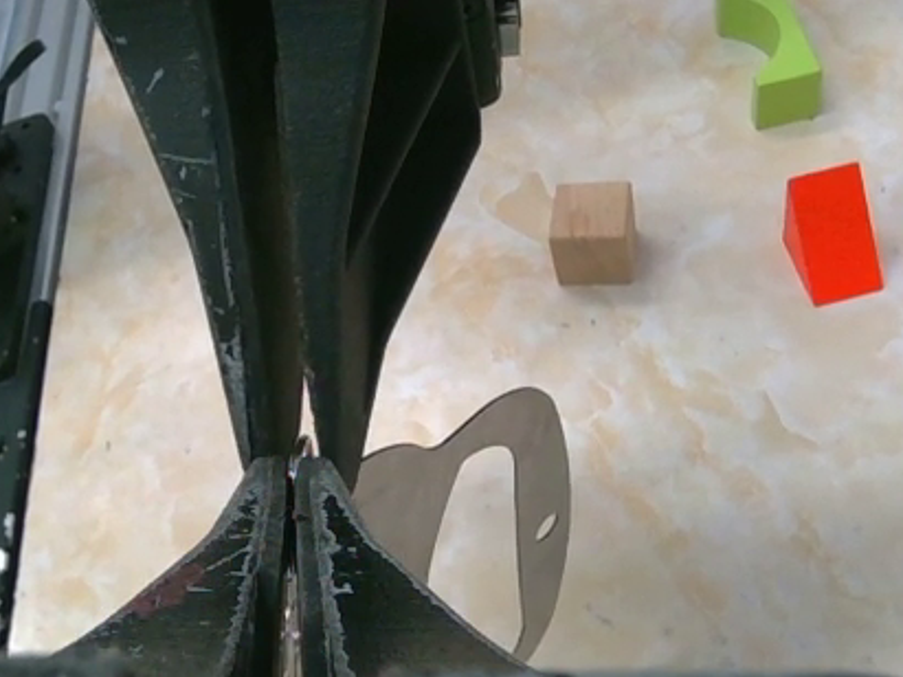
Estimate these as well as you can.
From the viewpoint of someone looking back toward the camera, is the green curved block @ (x=756, y=18) on their right or left?
A. right
B. left
Answer:
B
In a left-to-right scan of the image, is the wooden cube @ (x=596, y=216) met before or after the midpoint?
A. after
B. before
Answer:
A
If you kept only the pixel columns with index below width / 2, would the wooden cube @ (x=596, y=216) still be visible?
A. yes
B. no
Answer:
B
